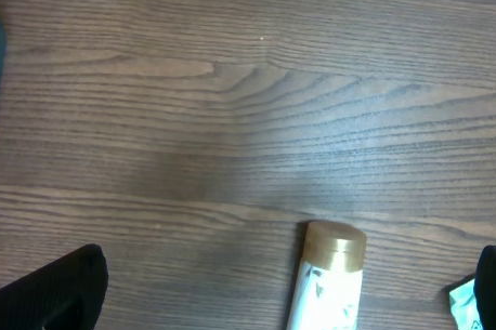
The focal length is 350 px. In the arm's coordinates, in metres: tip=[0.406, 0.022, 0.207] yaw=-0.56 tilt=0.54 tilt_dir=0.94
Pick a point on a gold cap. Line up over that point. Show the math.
Gold cap: at (334, 242)
Spot straight below the gripper: (274, 200)
Offset right in the picture ≈ 0.045 m
Offset up in the picture ≈ -0.026 m
Picture right, in the arm's axes = (cos(yaw), sin(yaw)) = (cos(-0.56), sin(-0.56)) = (0.847, -0.531)
Picture up, in the arm's axes = (-sin(yaw), cos(yaw)) = (0.531, 0.847)
Move = offset right * picture right + offset up * picture up = 0.045 * (0.847, -0.531) + (-0.026) * (0.531, 0.847) = (0.024, -0.046) m
New position = tip + move = (0.406, 0.022) + (0.024, -0.046) = (0.430, -0.024) m
Length of the move = sqrt(0.024^2 + (-0.046)^2) = 0.052 m
Lined up before moving (within 0.02 m)? 0.052 >= 0.02, so no
